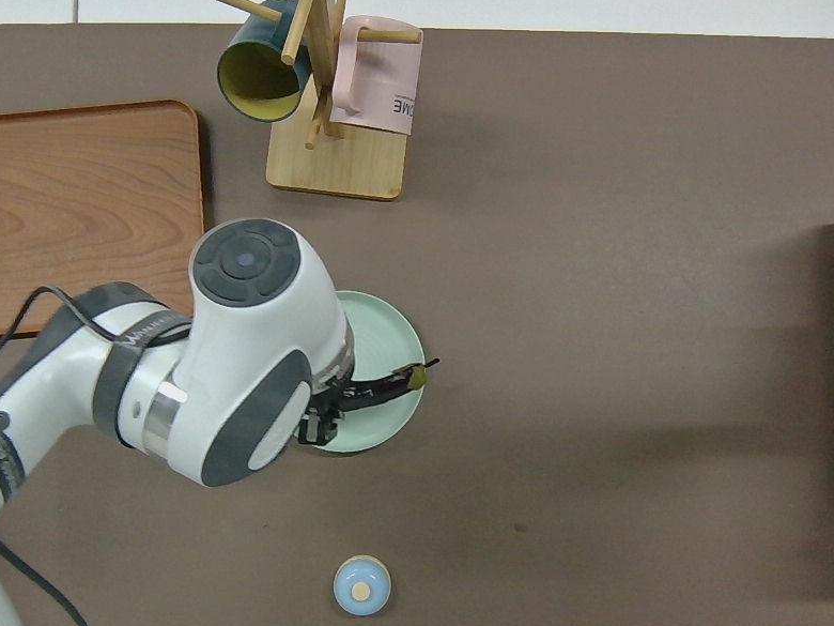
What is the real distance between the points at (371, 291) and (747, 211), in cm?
46.3
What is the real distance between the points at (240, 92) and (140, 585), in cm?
54.8
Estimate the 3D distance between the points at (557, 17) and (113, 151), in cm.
56.1
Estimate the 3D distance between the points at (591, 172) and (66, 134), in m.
0.63
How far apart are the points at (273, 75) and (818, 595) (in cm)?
83.8
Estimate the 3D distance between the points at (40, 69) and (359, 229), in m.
0.43
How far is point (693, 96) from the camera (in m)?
0.88
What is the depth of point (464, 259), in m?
0.87
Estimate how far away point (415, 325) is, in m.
0.85
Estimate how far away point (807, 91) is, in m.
0.89
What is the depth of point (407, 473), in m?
0.84
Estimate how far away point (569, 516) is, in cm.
83.9
